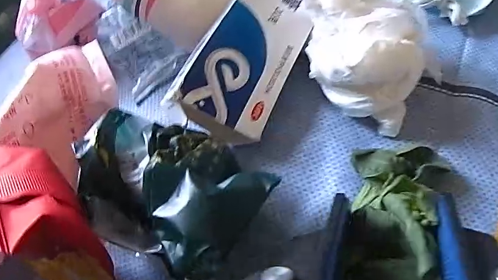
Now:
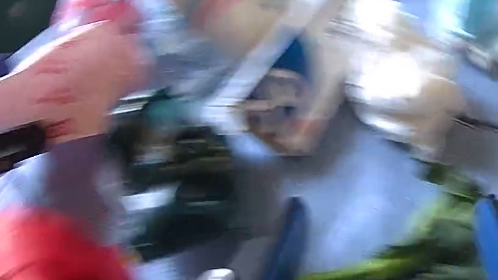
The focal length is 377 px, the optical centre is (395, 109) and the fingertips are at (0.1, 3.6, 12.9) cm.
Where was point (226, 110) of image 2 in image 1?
[167, 103]
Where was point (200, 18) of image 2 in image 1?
[146, 5]
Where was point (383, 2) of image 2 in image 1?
out of view
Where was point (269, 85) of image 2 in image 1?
[208, 69]
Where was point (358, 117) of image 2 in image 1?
[324, 94]
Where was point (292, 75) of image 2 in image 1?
[231, 55]
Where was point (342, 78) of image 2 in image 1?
[299, 53]
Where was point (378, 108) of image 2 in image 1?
[333, 82]
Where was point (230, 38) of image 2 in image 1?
[181, 23]
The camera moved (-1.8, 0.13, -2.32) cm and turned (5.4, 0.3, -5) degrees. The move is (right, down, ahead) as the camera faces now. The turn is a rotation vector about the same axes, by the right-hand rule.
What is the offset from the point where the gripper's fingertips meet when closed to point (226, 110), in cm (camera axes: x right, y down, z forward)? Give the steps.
Same point in image 1: (167, 103)
Lens distortion: too large to triangulate
Estimated depth ≈ 15.2 cm
Right of the camera ≈ -7.4 cm
Down from the camera ≈ 0.0 cm
From the fingertips = (right, down, depth) − fingertips = (-7.4, 0.0, 15.2) − (0.1, 3.6, 12.9) = (-7.5, -3.6, 2.3) cm
Would closing now pinch that exact spot? no
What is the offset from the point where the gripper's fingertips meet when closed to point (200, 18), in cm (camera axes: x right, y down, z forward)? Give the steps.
Same point in image 1: (146, 5)
Lens distortion: too large to triangulate
Estimated depth ≈ 17.7 cm
Right of the camera ≈ -10.4 cm
Down from the camera ≈ -4.8 cm
From the fingertips = (right, down, depth) − fingertips = (-10.4, -4.8, 17.7) − (0.1, 3.6, 12.9) = (-10.5, -8.4, 4.8) cm
Would closing now pinch that exact spot? no
